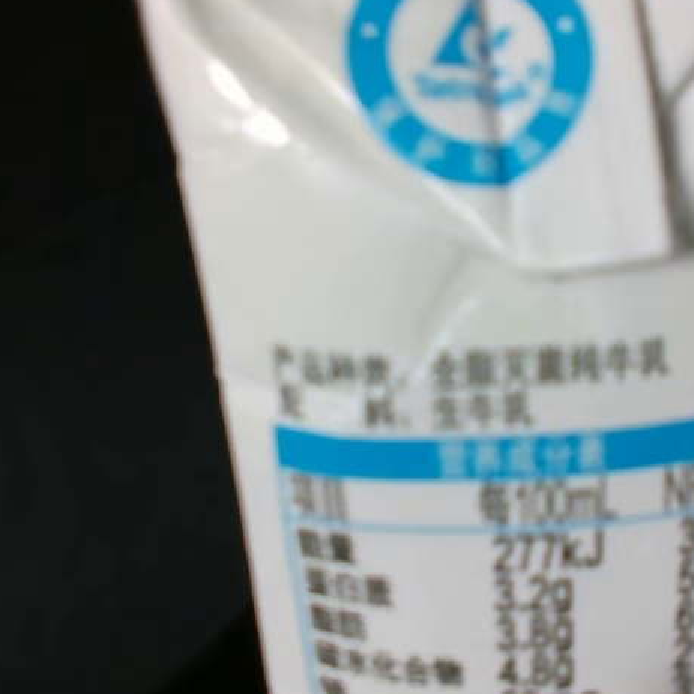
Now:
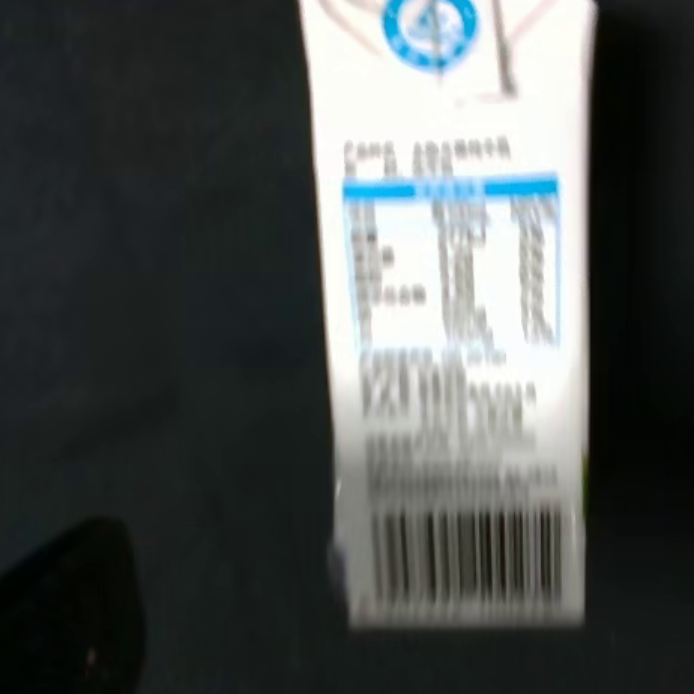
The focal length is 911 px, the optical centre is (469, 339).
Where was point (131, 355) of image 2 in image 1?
[29, 451]
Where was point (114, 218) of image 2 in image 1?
[9, 376]
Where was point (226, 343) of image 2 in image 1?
[78, 431]
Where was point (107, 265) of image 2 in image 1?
[9, 403]
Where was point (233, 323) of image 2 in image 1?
[80, 418]
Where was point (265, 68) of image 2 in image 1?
[70, 277]
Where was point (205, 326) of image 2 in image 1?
[65, 424]
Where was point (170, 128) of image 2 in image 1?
[29, 320]
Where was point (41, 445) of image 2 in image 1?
out of view
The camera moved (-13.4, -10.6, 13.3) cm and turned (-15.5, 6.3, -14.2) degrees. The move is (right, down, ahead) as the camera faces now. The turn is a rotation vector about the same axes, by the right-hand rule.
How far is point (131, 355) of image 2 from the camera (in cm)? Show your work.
Match in image 1: (29, 451)
Lens distortion: small
Without the rotation = (29, 451) rotated by (15.5, -6.3, 14.2) degrees = (-96, 70)
Parallax in y = 70 − 355 = -285 px
Pixels from centre = 70 − 339 = -269 px
Depth = (focal length × move down − pixels from centre × move ahead) ÷ parallax = (911 × (-10.6) − (-269) × 13.3) ÷ (-285) = (-9656.6 − (-3577.7)) ÷ (-285) = -6078.9 ÷ (-285) = 21.3 cm
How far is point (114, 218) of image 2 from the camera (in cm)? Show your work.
Match in image 1: (9, 376)
Lens distortion: small
Without the rotation = (9, 376) rotated by (15.5, -6.3, 14.2) degrees = (-111, -21)
Parallax in y = -21 − 218 = -239 px
Pixels from centre = -21 − 339 = -360 px
Depth = (focal length × move down − pixels from centre × move ahead) ÷ parallax = (911 × (-10.6) − (-360) × 13.3) ÷ (-239) = (-9656.6 − (-4788)) ÷ (-239) = -4868.6 ÷ (-239) = 20.4 cm
